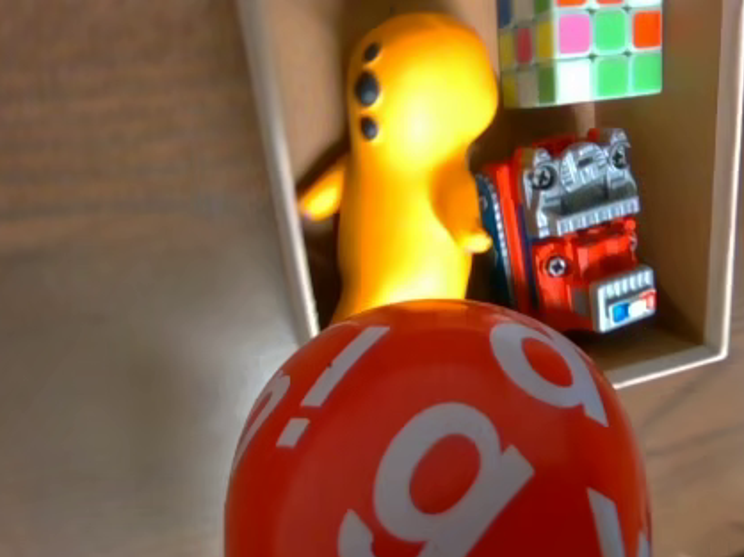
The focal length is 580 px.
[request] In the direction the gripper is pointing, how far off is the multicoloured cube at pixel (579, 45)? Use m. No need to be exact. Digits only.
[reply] 0.20
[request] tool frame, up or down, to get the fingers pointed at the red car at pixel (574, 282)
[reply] down
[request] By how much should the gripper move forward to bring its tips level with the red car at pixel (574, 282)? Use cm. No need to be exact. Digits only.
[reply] 18
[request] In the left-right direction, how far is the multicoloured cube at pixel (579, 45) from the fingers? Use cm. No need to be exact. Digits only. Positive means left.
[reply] -7
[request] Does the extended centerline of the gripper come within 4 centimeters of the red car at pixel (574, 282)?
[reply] no
